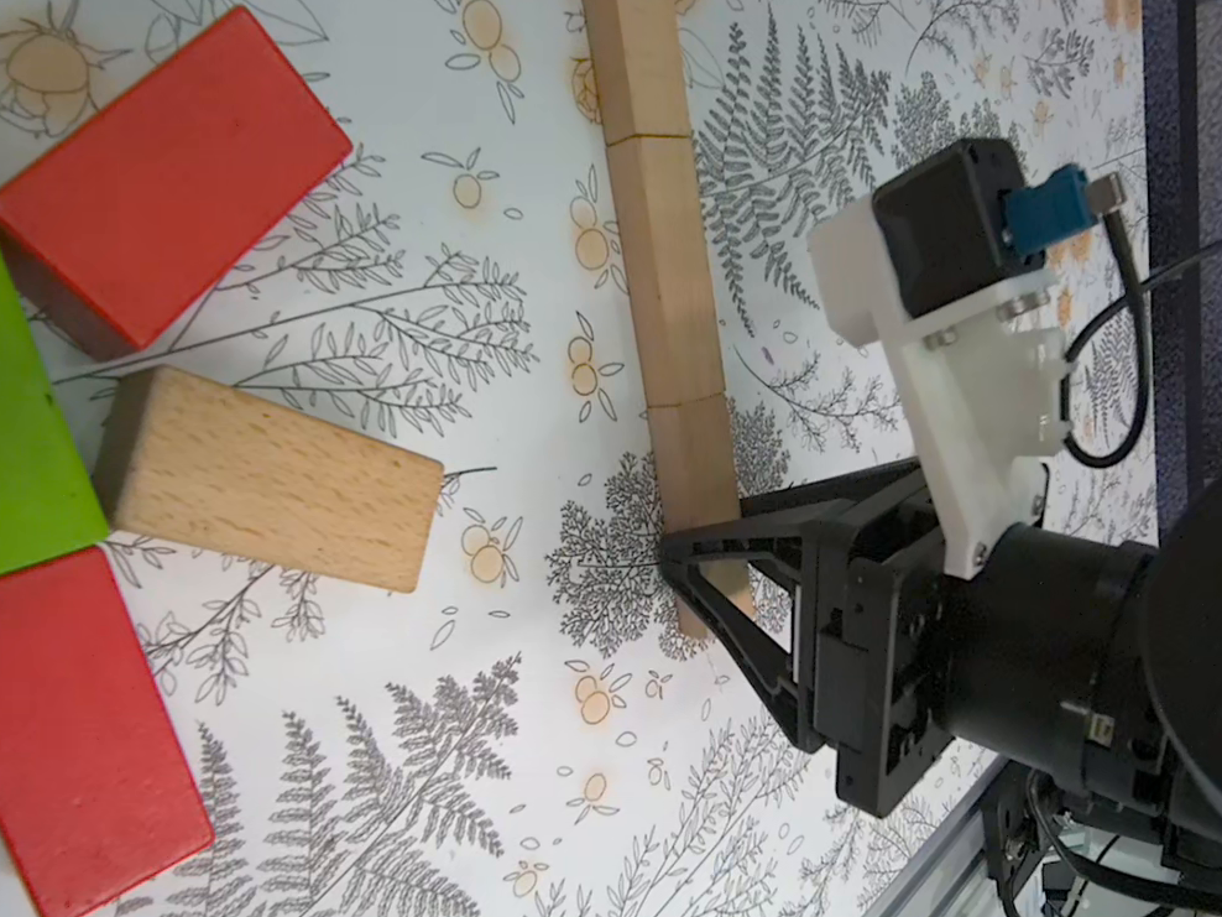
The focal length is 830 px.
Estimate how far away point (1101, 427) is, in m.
0.58
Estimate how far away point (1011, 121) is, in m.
0.45
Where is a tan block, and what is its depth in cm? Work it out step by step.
Location: (224, 474)
Edge pixels: (248, 557), (285, 407)
Span in pixels = √((285 − 248)² + (557 − 407)²) = 154 px
Actual span ≈ 2.9 cm
Distance from the camera = focal length × actual span ÷ span in pixels = 830 × 2.9 ÷ 154 = 15.6 cm
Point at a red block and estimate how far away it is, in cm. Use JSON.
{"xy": [125, 222], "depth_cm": 14.4}
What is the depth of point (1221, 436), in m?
0.70
